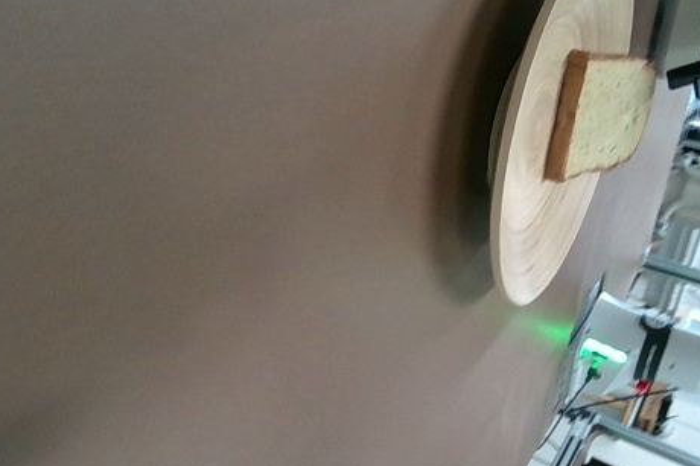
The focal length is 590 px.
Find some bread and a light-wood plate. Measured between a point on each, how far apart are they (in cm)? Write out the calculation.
Bread: pixel (609, 89), depth ≈ 48.9 cm
Light-wood plate: pixel (585, 12), depth ≈ 45.1 cm
Offset in the image plane ≈ 5.7 cm
Depth offset = 48.9 - 45.1 = 3.8 cm
Total distance = √(offset in the image plane² + depth offset²) = √(5.7² + 3.8²) = 6.9 cm
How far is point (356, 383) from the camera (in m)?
0.39
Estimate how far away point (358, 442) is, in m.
0.41
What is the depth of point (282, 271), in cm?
28.3
